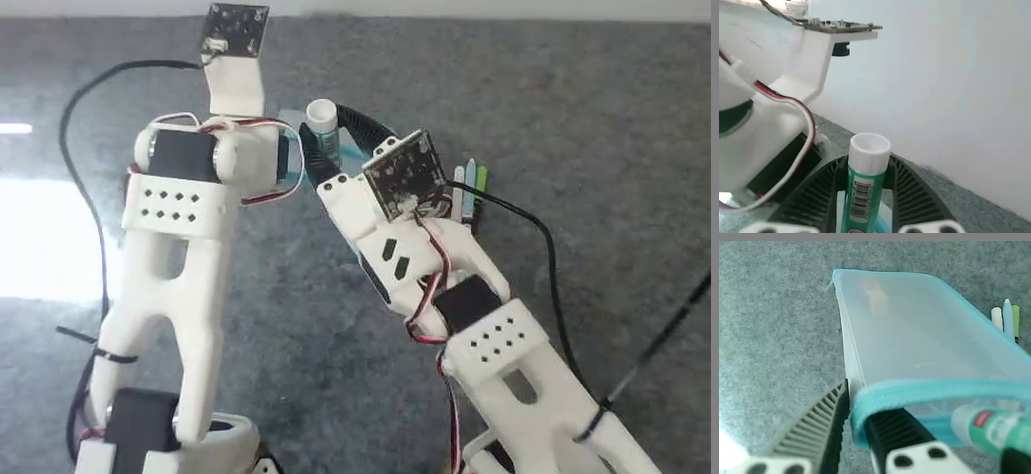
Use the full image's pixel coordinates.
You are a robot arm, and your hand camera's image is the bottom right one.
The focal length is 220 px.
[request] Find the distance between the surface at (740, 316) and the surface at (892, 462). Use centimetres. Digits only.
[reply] 25.8
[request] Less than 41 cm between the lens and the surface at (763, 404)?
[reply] yes
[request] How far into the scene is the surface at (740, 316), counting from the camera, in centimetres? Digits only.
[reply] 25.5
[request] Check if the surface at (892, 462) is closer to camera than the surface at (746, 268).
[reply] yes
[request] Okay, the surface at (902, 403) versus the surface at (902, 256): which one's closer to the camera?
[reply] surface at (902, 403)
